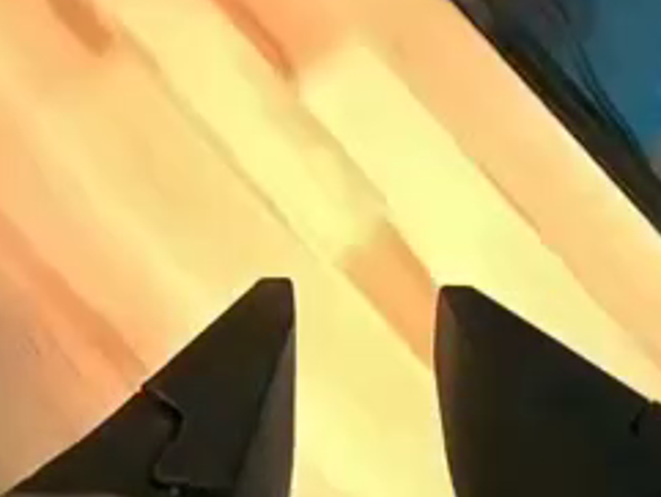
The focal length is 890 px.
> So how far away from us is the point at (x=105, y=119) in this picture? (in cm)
34.6
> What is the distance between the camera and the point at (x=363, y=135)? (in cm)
38.2
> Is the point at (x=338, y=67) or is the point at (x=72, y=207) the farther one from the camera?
point at (x=338, y=67)
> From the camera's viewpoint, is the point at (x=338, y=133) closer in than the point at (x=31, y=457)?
no
